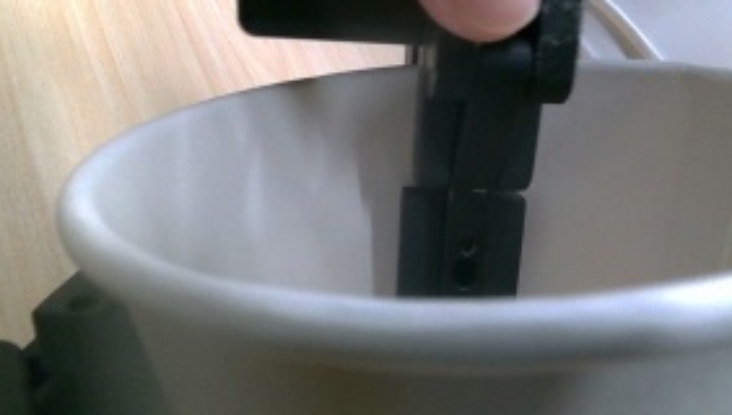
Would point 50,263 be more than 30 cm from the camera in this shot?
(1) Yes
(2) No
-> 2
Would point 3,213 be more than 9 cm from the camera in this shot?
(1) Yes
(2) No
-> 1
Would point 406,102 be more than 5 cm from the camera in this shot?
(1) No
(2) Yes
-> 2
